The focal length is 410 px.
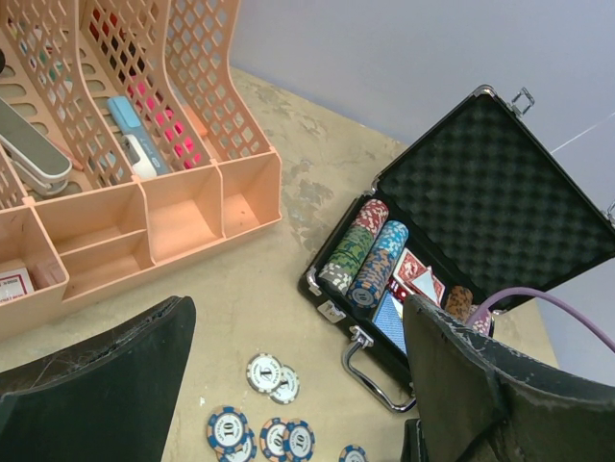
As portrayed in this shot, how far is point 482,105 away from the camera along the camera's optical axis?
1.686 feet

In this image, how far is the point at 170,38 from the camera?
1.665ft

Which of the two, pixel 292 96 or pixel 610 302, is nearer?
pixel 292 96

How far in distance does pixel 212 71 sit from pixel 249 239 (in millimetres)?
198

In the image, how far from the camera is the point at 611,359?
710 millimetres

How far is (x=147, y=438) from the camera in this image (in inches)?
4.27

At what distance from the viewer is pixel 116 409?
0.09 metres

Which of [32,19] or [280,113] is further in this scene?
[280,113]

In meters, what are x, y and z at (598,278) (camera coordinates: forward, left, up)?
(0.759, -0.551, -0.090)

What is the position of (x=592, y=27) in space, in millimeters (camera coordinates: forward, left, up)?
(633, -448, 320)

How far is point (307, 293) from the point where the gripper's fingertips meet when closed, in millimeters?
344

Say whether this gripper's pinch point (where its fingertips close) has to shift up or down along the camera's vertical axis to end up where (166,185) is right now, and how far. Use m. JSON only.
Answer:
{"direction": "up", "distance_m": 0.068}

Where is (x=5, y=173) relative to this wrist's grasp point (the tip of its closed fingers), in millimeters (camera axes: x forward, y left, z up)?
(160, 219, 69)

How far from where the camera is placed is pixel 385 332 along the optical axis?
20.08 inches

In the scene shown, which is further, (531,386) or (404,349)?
(404,349)

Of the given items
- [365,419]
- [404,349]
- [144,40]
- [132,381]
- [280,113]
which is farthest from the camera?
[280,113]

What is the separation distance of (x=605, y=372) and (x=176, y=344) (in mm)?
846

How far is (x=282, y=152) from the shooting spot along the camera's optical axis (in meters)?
0.60

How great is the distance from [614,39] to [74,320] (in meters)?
0.86

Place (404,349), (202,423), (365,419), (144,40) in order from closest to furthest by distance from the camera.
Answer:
(202,423)
(144,40)
(365,419)
(404,349)

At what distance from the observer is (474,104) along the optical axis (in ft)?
1.70

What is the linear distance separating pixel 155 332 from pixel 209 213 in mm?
325

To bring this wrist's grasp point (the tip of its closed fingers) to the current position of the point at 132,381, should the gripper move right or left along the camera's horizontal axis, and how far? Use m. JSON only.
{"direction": "left", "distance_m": 0.038}

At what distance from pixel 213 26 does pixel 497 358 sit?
46.8 centimetres

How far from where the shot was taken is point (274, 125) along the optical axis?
618 millimetres

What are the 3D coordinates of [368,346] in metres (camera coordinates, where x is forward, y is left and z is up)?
(0.487, -0.073, -0.137)

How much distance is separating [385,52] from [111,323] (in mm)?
537
